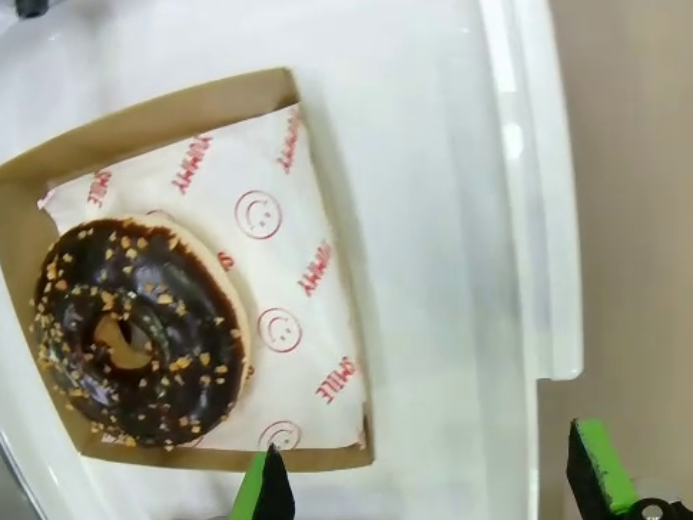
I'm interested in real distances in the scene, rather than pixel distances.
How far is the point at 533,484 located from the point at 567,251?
3.60 inches

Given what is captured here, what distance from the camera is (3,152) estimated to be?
7.95 inches

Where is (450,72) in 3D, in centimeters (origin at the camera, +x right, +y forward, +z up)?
(3.1, 15.2, 5.9)

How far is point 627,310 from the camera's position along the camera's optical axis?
16.8cm

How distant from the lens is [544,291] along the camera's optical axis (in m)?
0.150

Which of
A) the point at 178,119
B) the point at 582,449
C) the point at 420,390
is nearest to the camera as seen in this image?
the point at 582,449

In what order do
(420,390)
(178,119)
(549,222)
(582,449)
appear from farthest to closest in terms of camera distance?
1. (420,390)
2. (178,119)
3. (549,222)
4. (582,449)

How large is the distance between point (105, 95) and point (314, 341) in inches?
4.97

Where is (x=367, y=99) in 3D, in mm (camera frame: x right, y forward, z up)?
(6, 162, 52)

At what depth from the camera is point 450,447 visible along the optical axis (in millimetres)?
193

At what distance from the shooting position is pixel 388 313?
18.2cm

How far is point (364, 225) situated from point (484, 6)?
0.265 ft

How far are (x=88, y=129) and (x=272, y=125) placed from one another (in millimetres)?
66

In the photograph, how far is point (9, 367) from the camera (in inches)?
9.42

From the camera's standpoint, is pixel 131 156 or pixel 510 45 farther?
pixel 131 156

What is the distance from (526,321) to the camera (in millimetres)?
155

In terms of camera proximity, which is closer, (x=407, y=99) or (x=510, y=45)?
(x=510, y=45)

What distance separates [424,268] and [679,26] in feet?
0.408

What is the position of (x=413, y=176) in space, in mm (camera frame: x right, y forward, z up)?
(21, 166, 27)

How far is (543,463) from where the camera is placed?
0.193 m

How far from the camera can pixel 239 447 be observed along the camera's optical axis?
200 millimetres

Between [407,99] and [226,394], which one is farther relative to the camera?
[226,394]

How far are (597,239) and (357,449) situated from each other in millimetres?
113
